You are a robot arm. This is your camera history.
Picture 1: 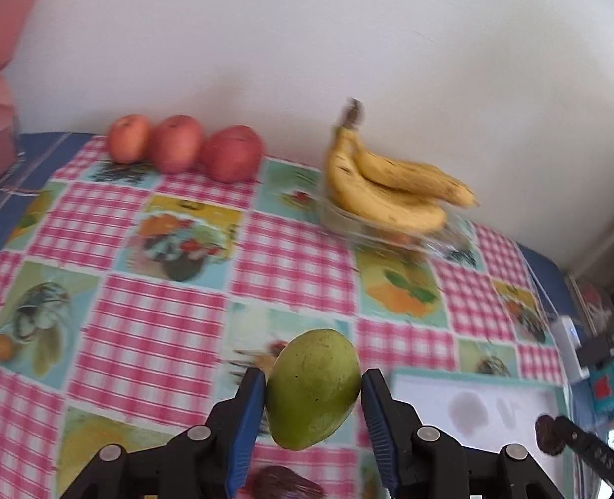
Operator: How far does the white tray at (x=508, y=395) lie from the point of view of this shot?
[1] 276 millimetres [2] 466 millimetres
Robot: 1
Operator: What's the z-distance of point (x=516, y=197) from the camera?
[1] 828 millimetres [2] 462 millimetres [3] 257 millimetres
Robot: 2
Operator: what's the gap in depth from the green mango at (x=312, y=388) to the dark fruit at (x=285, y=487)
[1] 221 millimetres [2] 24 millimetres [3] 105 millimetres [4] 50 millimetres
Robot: 4
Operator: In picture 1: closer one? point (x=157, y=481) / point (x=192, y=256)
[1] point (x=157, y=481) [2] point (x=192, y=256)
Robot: 1
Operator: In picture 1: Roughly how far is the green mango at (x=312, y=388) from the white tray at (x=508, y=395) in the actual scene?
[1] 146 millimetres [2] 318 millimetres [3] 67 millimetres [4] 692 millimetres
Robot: 2
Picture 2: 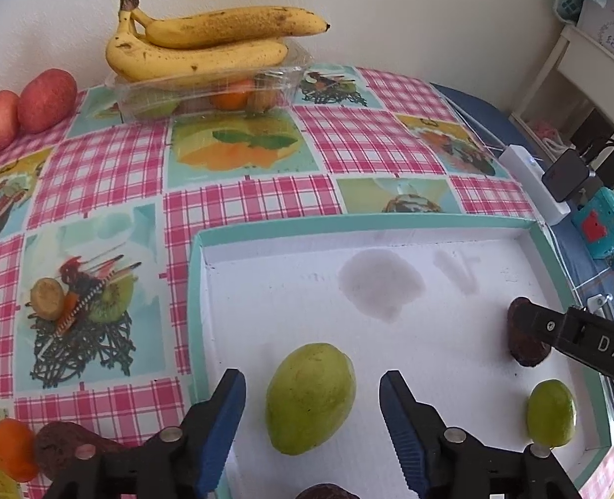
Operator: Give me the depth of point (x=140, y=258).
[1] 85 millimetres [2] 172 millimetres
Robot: 2
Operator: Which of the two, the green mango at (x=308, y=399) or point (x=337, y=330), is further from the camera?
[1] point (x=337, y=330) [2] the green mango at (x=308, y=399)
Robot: 1
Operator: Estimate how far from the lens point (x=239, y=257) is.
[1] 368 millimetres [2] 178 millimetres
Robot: 2
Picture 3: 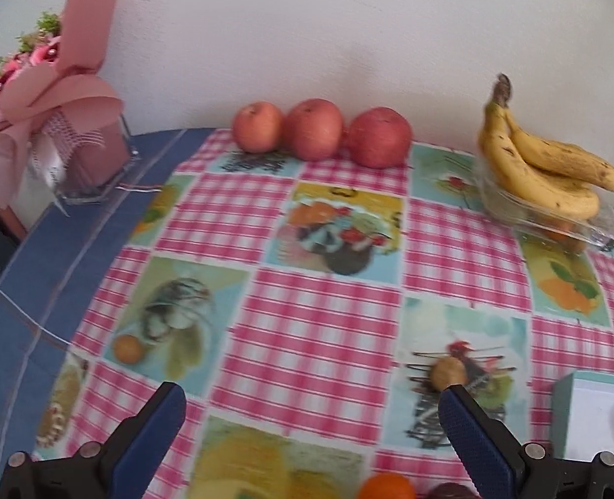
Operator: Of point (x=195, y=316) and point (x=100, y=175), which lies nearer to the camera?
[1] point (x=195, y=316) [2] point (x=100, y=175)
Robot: 1
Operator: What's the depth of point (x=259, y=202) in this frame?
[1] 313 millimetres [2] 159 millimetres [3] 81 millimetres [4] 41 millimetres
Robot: 1
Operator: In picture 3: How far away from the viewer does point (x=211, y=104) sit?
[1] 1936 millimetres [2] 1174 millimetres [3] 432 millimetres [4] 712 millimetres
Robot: 3
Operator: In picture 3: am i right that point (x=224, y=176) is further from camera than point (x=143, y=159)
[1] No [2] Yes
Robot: 1
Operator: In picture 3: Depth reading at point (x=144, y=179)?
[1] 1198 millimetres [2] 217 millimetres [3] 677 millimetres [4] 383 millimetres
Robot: 4
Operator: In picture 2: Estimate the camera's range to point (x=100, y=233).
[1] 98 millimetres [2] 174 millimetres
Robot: 2
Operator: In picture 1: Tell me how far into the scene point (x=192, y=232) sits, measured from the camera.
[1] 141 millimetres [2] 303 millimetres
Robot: 2
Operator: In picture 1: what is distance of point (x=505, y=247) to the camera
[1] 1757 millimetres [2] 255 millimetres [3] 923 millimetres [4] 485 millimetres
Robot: 4
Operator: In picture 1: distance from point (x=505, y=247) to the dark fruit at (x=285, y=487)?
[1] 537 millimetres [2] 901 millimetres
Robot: 1
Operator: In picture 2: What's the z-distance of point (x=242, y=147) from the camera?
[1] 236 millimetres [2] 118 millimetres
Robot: 1
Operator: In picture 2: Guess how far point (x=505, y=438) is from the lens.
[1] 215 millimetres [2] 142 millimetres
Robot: 2
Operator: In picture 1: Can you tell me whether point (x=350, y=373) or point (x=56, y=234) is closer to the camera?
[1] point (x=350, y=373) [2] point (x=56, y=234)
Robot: 1
